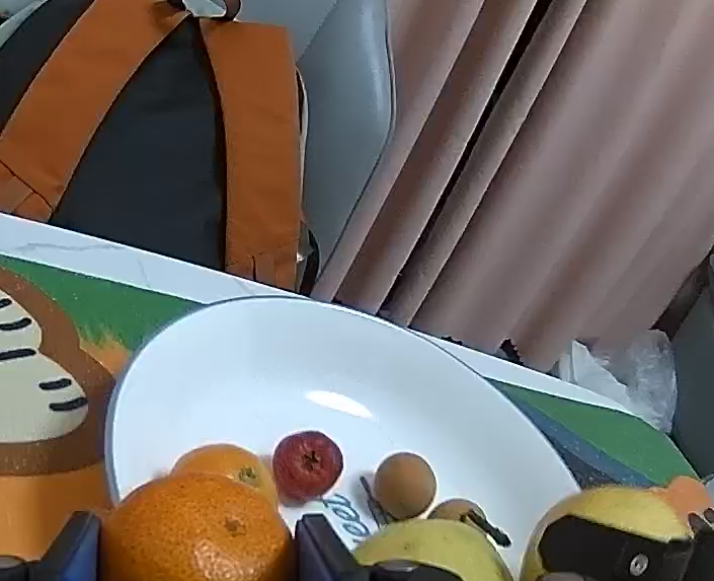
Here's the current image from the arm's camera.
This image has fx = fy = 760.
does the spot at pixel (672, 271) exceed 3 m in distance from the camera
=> no
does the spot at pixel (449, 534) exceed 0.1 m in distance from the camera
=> yes
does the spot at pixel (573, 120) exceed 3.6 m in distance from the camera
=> no
